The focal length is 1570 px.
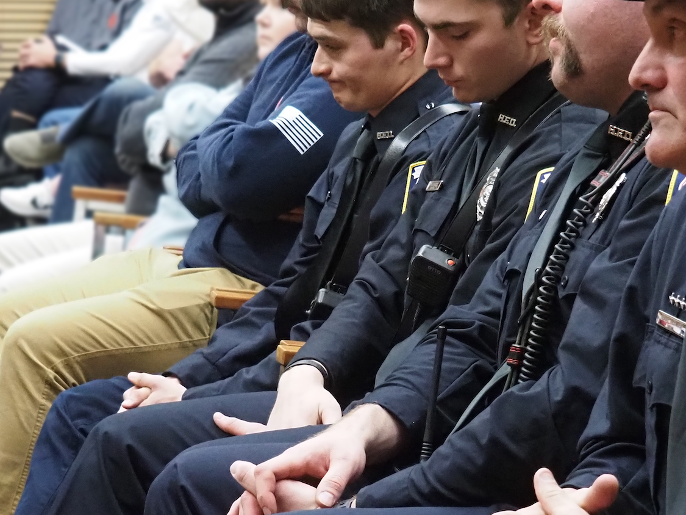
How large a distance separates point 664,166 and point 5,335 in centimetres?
159

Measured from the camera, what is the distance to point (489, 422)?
1699mm

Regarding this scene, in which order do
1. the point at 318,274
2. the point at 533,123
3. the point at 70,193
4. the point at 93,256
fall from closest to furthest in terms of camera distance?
1. the point at 533,123
2. the point at 318,274
3. the point at 93,256
4. the point at 70,193

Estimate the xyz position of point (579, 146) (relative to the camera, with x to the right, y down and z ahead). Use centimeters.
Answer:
(28, -13, 190)

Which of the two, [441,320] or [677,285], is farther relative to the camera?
[441,320]

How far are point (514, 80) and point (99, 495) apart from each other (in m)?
0.77

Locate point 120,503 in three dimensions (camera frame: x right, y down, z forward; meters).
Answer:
(-0.29, 0.32, 2.05)

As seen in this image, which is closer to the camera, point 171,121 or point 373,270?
point 373,270

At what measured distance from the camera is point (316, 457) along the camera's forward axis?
5.95 ft

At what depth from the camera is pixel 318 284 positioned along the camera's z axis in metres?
2.43

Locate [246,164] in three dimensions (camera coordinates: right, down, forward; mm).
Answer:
(-160, -154, 2620)

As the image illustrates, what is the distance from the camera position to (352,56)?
7.89 ft

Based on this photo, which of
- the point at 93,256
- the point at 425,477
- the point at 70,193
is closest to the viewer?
the point at 425,477

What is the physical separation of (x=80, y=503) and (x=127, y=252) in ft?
3.67

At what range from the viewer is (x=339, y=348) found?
2163mm

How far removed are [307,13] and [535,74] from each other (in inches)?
18.9

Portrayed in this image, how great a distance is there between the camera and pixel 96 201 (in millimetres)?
4196

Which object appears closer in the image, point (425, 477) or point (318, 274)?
point (425, 477)

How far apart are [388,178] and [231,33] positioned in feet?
5.63

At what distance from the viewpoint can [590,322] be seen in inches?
64.9

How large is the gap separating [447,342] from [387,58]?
0.62 m

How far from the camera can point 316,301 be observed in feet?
7.76

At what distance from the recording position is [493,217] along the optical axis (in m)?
2.03
